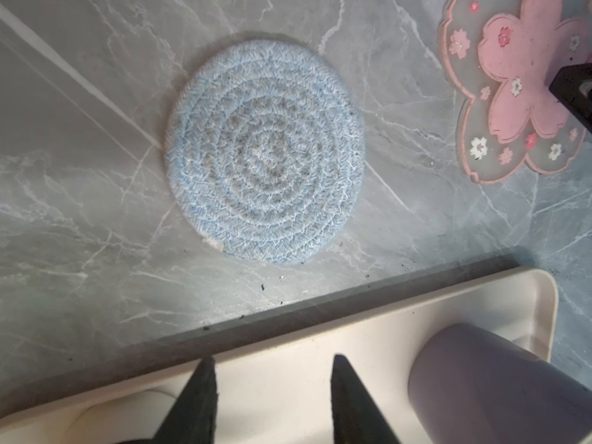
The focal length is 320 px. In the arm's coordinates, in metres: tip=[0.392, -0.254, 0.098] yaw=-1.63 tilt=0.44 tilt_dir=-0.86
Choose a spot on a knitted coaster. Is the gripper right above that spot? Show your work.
Knitted coaster: at (264, 155)
Spot straight below the gripper: (221, 267)
Gap right in the picture ≈ 0.022 m
Gap up in the picture ≈ 0.055 m
Picture right, in the arm's axes = (cos(yaw), sin(yaw)) = (cos(-1.63), sin(-1.63)) = (-0.059, -0.998)
Picture up, in the arm's axes = (-sin(yaw), cos(yaw)) = (0.998, -0.059)
Move = gap right × picture right + gap up × picture up = 0.022 × (-0.059, -0.998) + 0.055 × (0.998, -0.059) = (0.054, -0.025) m
Goal = tip + move = (0.392, -0.254) + (0.054, -0.025) = (0.446, -0.279) m
Distance to move = √(0.054² + (-0.025)²) = 0.060 m
Lined up (within 0.02 m)? 0.060 ≥ 0.02, so no
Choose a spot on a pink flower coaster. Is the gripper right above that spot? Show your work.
Pink flower coaster: at (539, 22)
Spot straight below the gripper: (221, 267)
Gap right in the picture ≈ 0.208 m
Gap up in the picture ≈ 0.133 m
Picture right, in the arm's axes = (cos(yaw), sin(yaw)) = (cos(-1.63), sin(-1.63)) = (-0.059, -0.998)
Picture up, in the arm's axes = (-sin(yaw), cos(yaw)) = (0.998, -0.059)
Move = gap right × picture right + gap up × picture up = 0.208 × (-0.059, -0.998) + 0.133 × (0.998, -0.059) = (0.120, -0.215) m
Goal = tip + move = (0.392, -0.254) + (0.120, -0.215) = (0.512, -0.469) m
Distance to move = √(0.120² + (-0.215)²) = 0.246 m
Lined up (within 0.02 m)? 0.246 ≥ 0.02, so no
